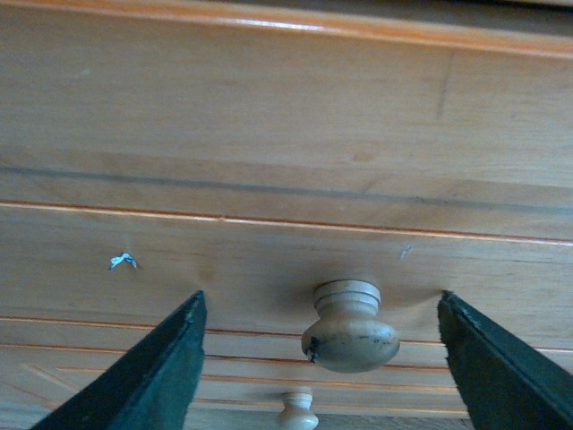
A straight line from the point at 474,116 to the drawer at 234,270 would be 0.063 m long.
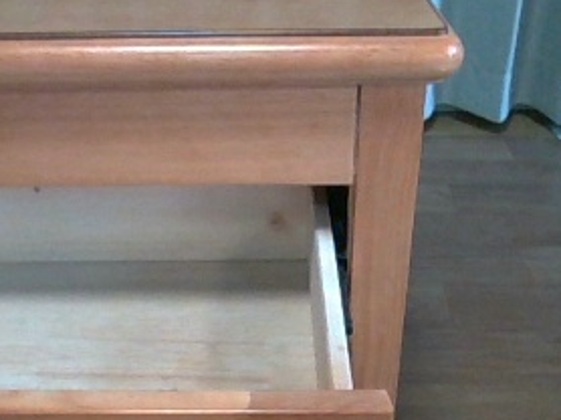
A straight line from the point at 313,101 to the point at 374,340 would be 0.170 m long.
